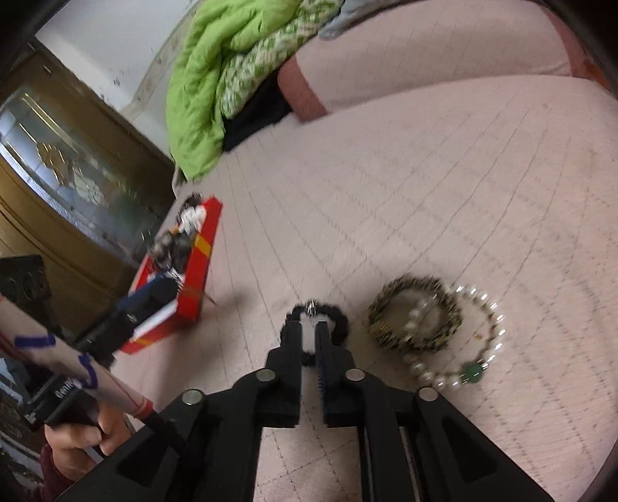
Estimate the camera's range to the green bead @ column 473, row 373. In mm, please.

approx. 98 millimetres

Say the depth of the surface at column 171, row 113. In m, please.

approx. 0.590 metres

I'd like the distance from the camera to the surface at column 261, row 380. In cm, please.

approx. 7.4 centimetres

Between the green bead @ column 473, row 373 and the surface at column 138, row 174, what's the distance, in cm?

approx. 135.8 centimetres

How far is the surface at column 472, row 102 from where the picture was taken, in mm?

approx. 210 millimetres

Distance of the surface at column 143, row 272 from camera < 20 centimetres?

no

